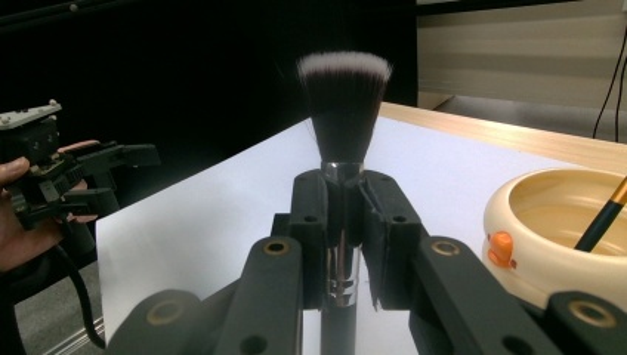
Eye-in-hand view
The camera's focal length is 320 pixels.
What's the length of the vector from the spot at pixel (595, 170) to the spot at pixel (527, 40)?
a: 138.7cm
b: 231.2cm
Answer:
a
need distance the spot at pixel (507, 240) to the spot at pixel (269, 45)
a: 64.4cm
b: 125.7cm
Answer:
b
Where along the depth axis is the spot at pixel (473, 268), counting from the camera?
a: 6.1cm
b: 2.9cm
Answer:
a
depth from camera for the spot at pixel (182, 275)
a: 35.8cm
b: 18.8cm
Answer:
a
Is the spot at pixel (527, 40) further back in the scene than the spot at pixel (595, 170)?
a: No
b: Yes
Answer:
b
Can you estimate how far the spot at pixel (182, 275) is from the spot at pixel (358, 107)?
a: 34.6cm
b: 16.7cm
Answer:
a
